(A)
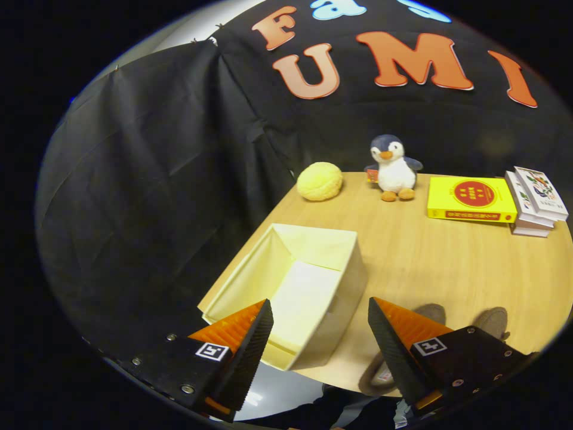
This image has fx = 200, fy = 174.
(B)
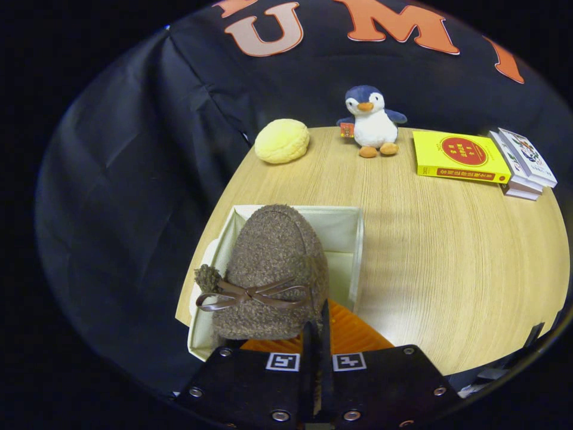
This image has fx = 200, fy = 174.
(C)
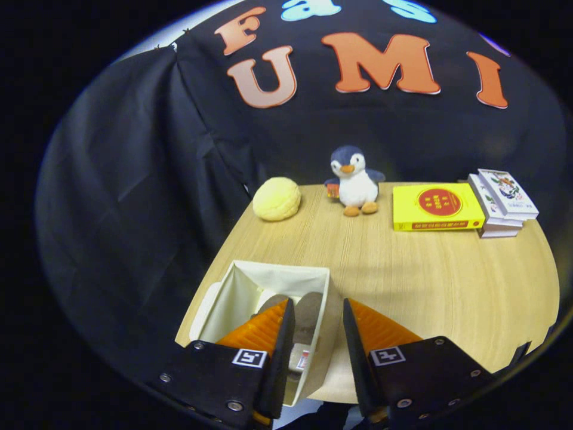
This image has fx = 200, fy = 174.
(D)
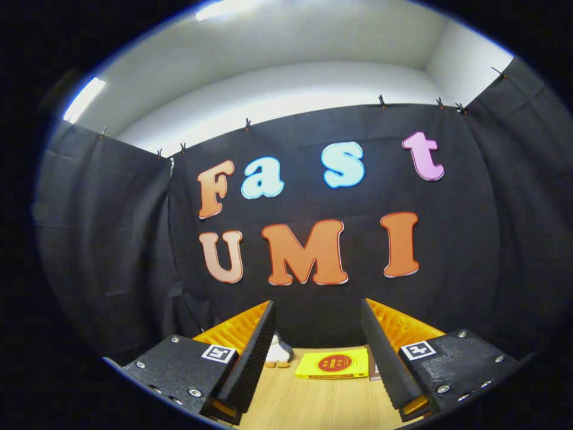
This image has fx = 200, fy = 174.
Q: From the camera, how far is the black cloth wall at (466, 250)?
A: 55.6 cm
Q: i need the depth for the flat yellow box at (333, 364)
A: 47.3 cm
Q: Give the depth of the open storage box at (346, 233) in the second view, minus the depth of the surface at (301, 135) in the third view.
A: -48.5 cm
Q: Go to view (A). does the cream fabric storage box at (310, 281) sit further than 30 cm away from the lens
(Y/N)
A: Y
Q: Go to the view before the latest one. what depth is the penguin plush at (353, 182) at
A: 53.1 cm
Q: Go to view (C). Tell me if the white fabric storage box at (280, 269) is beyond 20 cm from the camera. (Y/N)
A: Y
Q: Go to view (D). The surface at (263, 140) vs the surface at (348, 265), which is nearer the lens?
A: the surface at (348, 265)
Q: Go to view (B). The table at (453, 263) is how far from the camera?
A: 25.7 cm
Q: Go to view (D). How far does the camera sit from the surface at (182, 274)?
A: 105.7 cm
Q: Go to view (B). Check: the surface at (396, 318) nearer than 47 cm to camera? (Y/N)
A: Y
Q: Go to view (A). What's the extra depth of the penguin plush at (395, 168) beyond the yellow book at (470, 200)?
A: 16.0 cm
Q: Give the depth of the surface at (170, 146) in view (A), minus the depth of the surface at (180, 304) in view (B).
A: 31.1 cm
